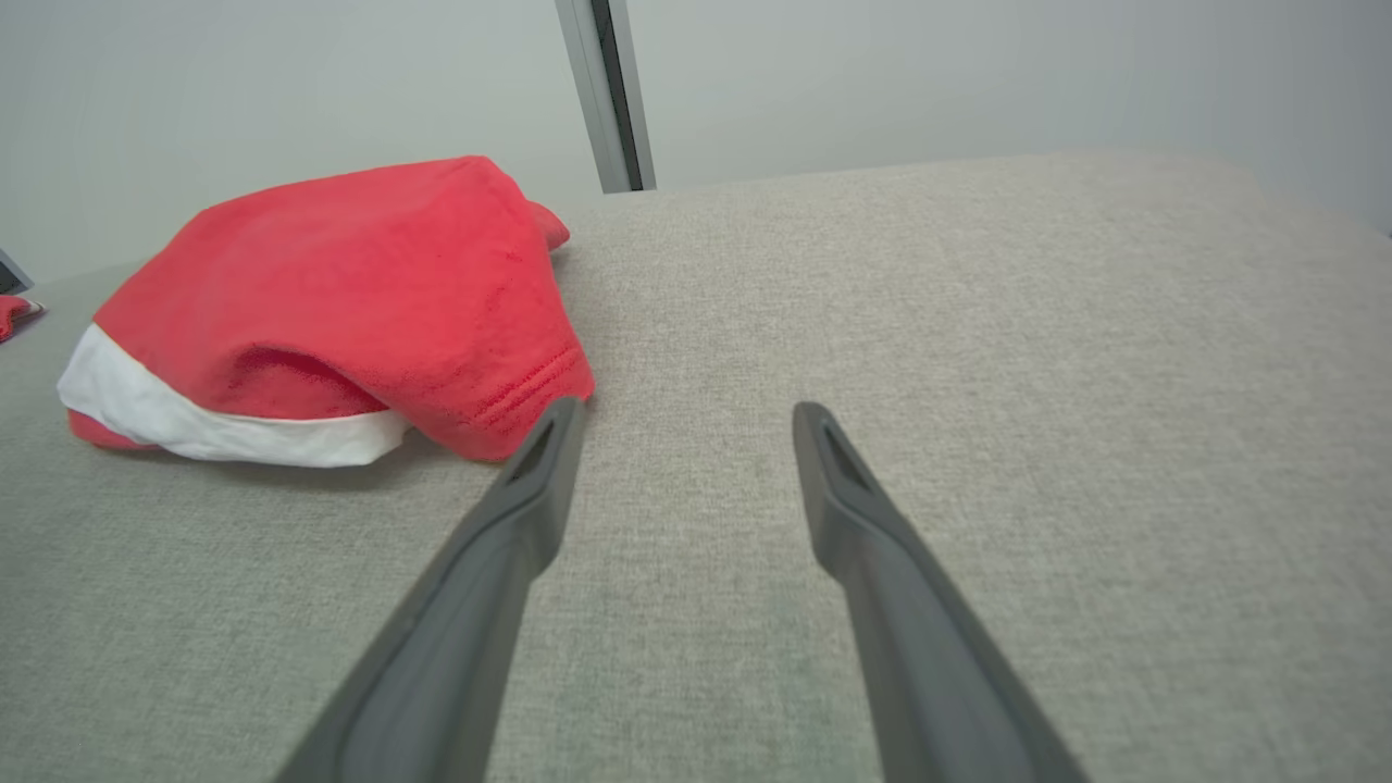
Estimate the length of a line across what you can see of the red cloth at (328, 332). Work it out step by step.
Real size ≈ 15.0 cm
Edge pixels: (140, 365), (558, 293)
Size in pixels = sqrt((558 - 140)^2 + (365 - 293)^2) = 424 px
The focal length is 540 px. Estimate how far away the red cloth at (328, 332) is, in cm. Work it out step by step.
Distance from the camera = focal length * real size / size in pixels = 540 * 15.0 / 424 = 19.1 cm
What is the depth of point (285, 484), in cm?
18.9
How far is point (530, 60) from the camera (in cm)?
58.5
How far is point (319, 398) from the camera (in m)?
0.165
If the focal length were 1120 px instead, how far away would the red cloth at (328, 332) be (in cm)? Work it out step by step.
Distance from the camera = focal length * real size / size in pixels = 1120 * 15.0 / 424 = 39.6 cm
